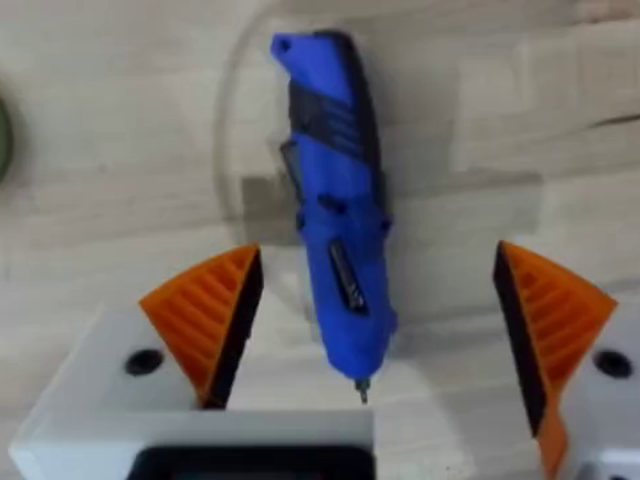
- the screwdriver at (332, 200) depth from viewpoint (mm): 268
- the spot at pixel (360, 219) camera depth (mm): 272
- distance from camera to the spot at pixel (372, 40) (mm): 279
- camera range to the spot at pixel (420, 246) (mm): 317
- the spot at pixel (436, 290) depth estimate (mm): 326
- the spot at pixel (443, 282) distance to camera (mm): 325
